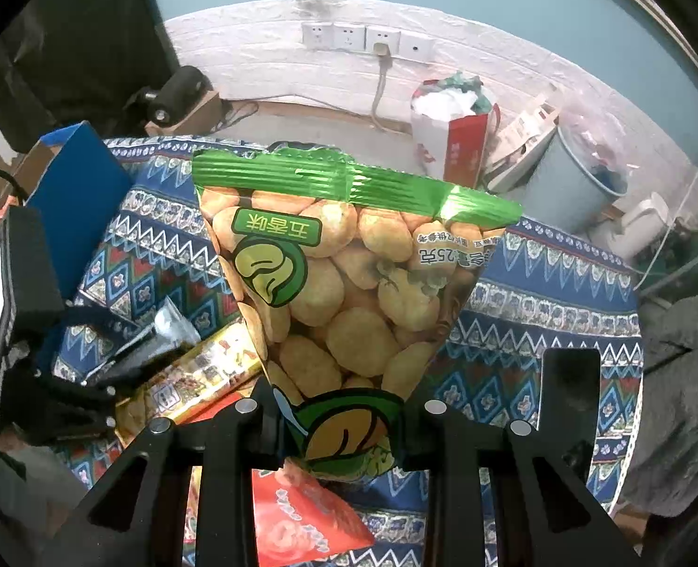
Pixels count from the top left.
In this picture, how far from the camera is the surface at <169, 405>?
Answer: 16.9 centimetres.
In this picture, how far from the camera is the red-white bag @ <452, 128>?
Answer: 49.1 centimetres.
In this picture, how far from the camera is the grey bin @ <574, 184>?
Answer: 47.0 centimetres.
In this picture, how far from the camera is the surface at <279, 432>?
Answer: 7.3 centimetres.
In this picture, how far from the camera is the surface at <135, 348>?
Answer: 18.0 centimetres.
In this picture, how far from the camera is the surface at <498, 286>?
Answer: 22.8 centimetres.
